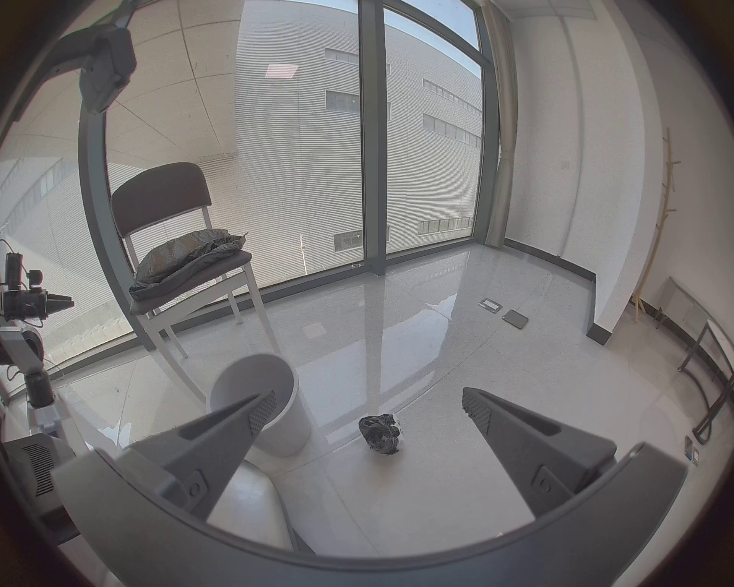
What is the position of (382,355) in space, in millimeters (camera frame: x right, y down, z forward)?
(65, 243, 767)

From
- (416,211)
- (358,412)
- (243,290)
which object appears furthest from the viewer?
(416,211)

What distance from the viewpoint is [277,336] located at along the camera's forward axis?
2.836 ft

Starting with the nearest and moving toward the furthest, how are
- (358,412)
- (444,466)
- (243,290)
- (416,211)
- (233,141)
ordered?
(444,466) → (358,412) → (233,141) → (243,290) → (416,211)

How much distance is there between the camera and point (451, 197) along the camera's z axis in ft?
5.58

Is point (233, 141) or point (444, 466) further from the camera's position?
point (233, 141)

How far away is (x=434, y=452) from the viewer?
0.44m

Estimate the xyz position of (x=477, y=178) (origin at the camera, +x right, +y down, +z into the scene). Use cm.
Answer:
(122.2, -127.9, 179.5)

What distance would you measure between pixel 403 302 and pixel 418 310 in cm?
9.7

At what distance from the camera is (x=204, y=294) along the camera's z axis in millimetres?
454

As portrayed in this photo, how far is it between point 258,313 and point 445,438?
2.368 feet

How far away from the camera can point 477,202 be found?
1.94 metres

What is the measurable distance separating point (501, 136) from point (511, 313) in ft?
6.13

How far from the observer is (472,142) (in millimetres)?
1538

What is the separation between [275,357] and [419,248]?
151.6 cm

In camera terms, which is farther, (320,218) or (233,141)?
(320,218)

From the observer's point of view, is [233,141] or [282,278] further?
[282,278]

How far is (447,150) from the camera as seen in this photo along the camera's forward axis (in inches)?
55.85

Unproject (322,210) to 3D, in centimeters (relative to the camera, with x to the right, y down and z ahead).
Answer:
(-26.7, -51.3, 113.5)

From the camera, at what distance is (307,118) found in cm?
83.5

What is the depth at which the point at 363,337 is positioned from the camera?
2.815 ft

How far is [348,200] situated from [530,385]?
1.36 metres

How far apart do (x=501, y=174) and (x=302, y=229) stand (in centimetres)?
203.8
